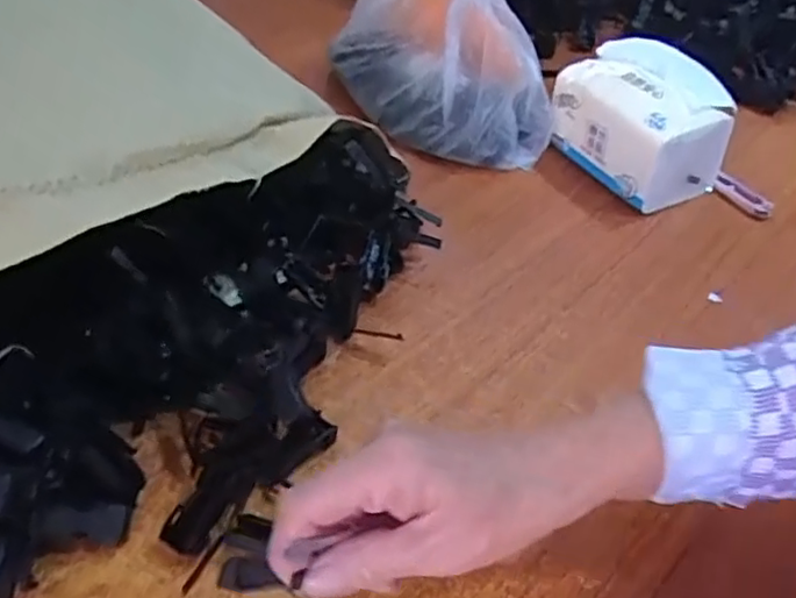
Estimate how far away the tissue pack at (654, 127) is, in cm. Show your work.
Endpoints: (552, 126), (734, 126)
True size ≈ 15.8 cm
Size in pixels = 734 - 552 = 182 px
Focal length ≈ 720 px
Depth = focal length * true size / size in pixels = 720 * 15.8 / 182 = 62.5 cm
